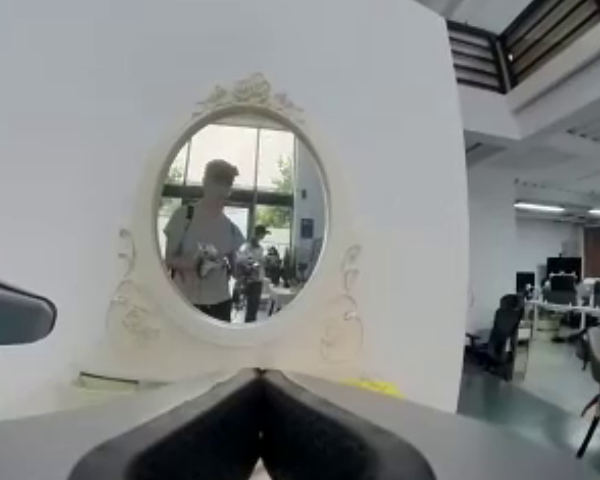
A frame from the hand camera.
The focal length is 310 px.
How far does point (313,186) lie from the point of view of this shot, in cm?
82.8 cm

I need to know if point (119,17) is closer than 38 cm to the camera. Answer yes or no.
No

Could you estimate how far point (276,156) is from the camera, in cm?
81.4 cm

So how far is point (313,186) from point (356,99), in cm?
29.0 cm

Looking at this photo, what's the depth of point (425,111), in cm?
89.6 cm

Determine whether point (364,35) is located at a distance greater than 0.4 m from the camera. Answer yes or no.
Yes

